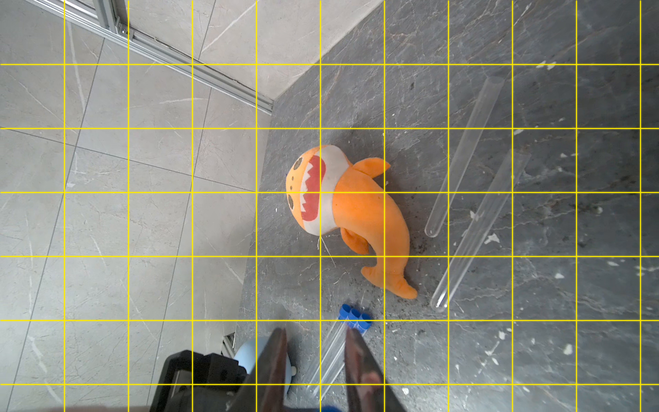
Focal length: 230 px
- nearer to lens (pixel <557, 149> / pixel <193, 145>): pixel <557, 149>
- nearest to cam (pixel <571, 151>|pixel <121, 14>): pixel <571, 151>
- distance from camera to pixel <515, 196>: 7.6 inches
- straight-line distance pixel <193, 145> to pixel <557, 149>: 29.2 inches
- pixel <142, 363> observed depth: 23.1 inches
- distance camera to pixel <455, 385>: 8.1 inches
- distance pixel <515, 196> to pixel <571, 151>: 1.7 inches
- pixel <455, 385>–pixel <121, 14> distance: 34.6 inches
